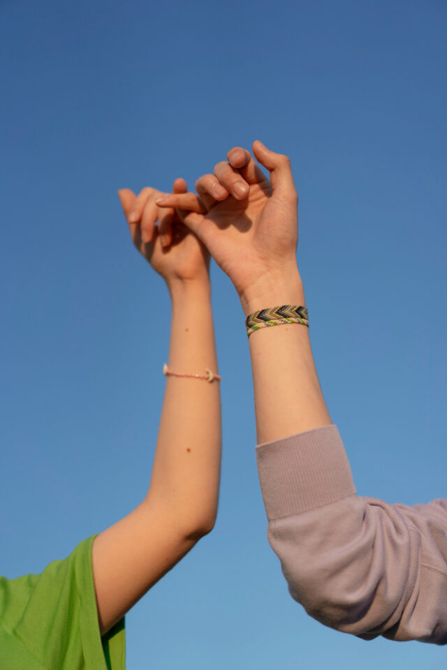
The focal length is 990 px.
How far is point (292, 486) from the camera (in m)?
0.88
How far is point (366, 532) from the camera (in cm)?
87.6
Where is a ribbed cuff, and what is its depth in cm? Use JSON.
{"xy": [304, 472], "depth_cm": 88.2}
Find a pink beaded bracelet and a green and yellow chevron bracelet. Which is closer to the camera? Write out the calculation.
Pink beaded bracelet: at (183, 374), depth ≈ 111.0 cm
Green and yellow chevron bracelet: at (276, 317), depth ≈ 96.1 cm
Compare the depths: 96.1 < 111.0
Closer to the camera: green and yellow chevron bracelet
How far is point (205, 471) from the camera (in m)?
1.05
